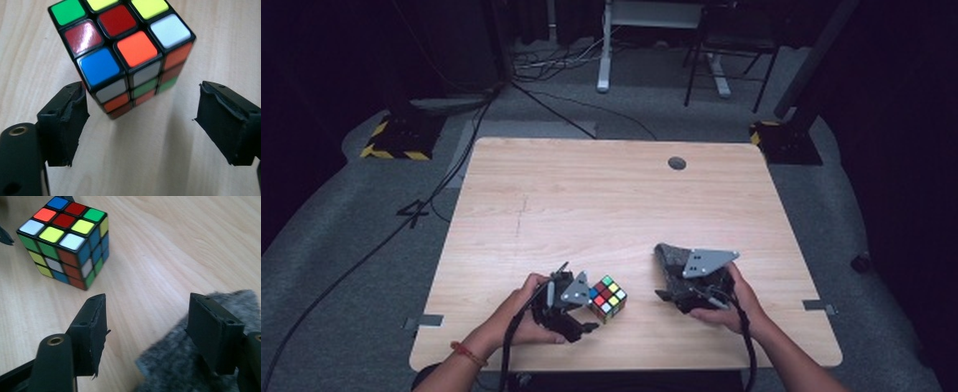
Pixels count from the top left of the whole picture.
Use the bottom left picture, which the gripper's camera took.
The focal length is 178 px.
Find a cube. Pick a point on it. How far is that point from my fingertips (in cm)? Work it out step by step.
Where the fingertips would meet: pixel (146, 304), depth ≈ 11.2 cm
Cube: pixel (66, 241), depth ≈ 13.9 cm
Forward = object depth − fingertip depth = 13.9 − 11.2 = 2.7 cm
Right of the fingertips ≈ -6.1 cm
Down from the fingertips ≈ -4.8 cm
Straight-line distance = √(forward² + right² + down²) = √(2.7² + (-6.1)² + (-4.8)²) = 8.2 cm
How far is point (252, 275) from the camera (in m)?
0.212
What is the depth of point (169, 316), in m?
0.176
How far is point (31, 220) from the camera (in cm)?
14.7
